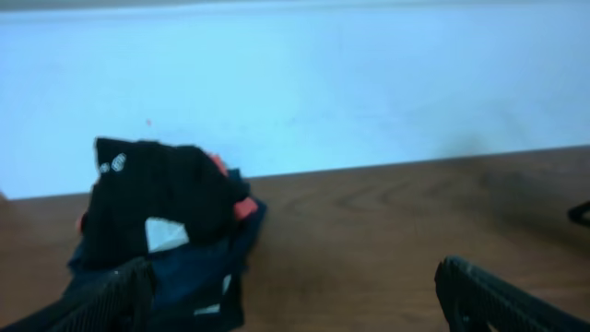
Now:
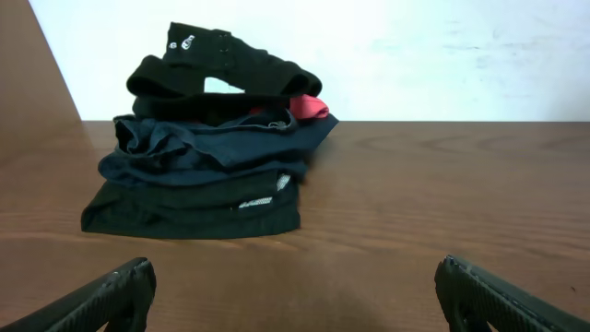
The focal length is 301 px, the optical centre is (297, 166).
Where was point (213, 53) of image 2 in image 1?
[146, 176]
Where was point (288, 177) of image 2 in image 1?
[230, 276]
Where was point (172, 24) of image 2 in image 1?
[99, 140]
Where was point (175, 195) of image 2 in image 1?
hidden
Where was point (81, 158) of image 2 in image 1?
[26, 261]
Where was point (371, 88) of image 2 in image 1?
[295, 151]
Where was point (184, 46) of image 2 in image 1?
[116, 166]
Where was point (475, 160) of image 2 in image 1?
[377, 219]
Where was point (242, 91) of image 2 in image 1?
[182, 228]
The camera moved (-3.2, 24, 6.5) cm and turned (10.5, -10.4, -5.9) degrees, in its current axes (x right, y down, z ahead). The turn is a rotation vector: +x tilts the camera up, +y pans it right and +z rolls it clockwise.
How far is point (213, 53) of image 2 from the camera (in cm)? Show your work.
Same point in image 1: (146, 176)
Lens distortion: small
Without the rotation = (146, 176) rotated by (-10.5, 10.4, 5.9) degrees = (204, 217)
Disparity in y = 217 - 53 = 164 px
Pixels from centre = 217 - 166 = 51 px
Depth = (focal length × move down - pixels from centre × move ahead) / disparity = (301 × 24 - 51 × 6.5) / 164 = (7224 - 331.5) / 164 = 6892.5 / 164 = 42.0 cm
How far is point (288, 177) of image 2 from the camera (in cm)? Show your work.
Same point in image 1: (230, 276)
Lens distortion: small
Without the rotation = (230, 276) rotated by (-10.5, 10.4, 5.9) degrees = (268, 334)
Disparity in y = 334 - 177 = 157 px
Pixels from centre = 334 - 166 = 168 px
Depth = (focal length × move down - pixels from centre × move ahead) / disparity = (301 × 24 - 168 × 6.5) / 157 = (7224 - 1092) / 157 = 6132 / 157 = 39.1 cm
